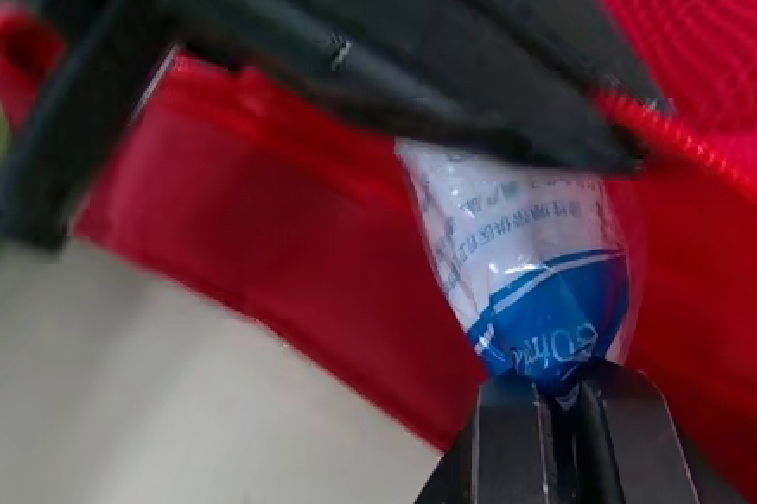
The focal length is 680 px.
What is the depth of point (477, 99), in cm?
7.9
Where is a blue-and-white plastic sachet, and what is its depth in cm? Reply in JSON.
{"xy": [524, 242], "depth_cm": 8.7}
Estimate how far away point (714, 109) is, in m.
0.114
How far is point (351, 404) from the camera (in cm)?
14.4
